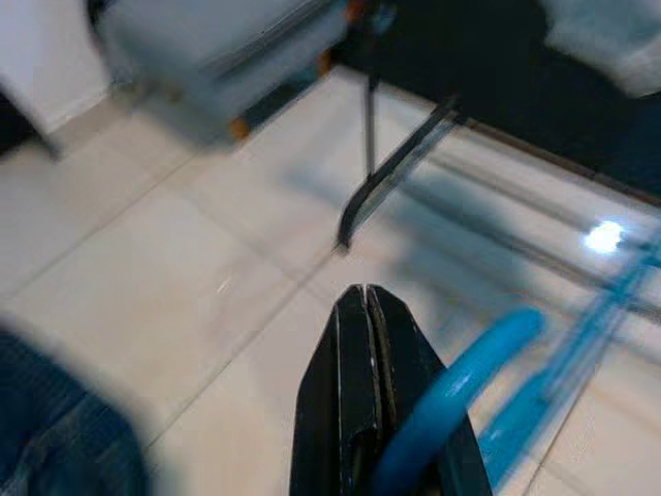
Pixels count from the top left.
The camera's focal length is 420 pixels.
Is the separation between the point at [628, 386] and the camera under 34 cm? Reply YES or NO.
NO.
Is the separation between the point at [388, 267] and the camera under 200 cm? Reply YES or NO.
YES.
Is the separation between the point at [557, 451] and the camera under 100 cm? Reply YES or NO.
YES.
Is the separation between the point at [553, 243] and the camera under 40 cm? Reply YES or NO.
NO.
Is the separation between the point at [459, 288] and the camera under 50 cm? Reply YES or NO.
NO.
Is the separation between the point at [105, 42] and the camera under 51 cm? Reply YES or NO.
NO.
